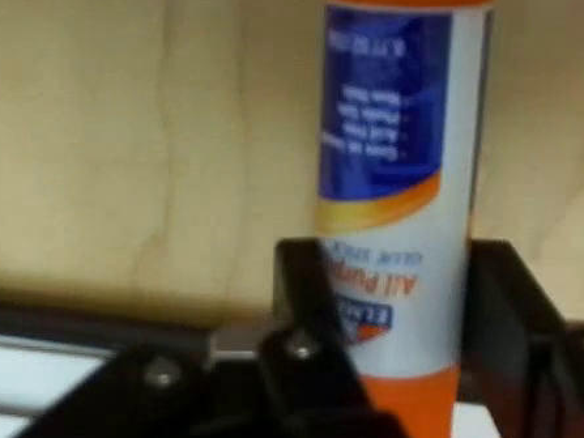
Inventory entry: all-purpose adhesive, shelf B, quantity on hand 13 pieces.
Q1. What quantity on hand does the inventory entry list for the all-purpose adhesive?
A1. The entry lists 13 pieces on hand.

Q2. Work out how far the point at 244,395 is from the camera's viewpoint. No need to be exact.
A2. ~13 cm

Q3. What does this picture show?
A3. A black gripper is around an upside-down glue stick with an orange, white and blue label, in front of a pale wooden surface.

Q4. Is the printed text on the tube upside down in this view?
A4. Yes, it is upside down.

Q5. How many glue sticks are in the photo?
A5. Just one.

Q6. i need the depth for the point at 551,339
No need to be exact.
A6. ~14 cm

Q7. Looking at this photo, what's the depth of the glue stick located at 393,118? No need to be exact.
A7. ~15 cm

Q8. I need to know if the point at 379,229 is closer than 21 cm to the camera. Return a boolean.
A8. true

